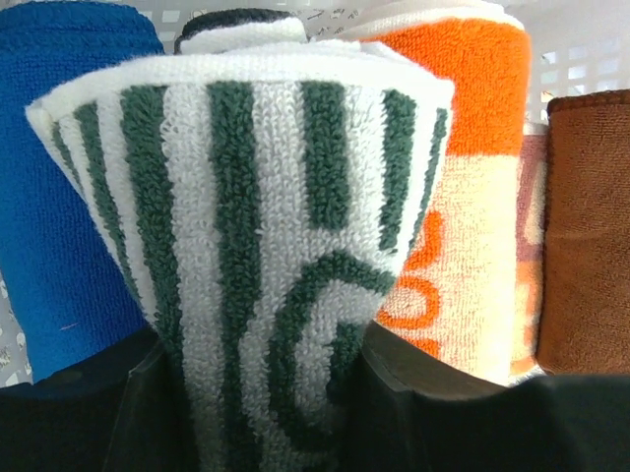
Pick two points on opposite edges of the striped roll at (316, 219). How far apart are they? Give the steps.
Real size ≈ 6.6 cm
Endpoints: (139, 305), (444, 158)
Size in pixels = √((444 − 139)² + (305 − 158)²) = 339 px
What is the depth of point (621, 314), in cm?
20.7
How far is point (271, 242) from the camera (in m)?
0.076
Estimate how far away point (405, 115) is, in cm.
7.2
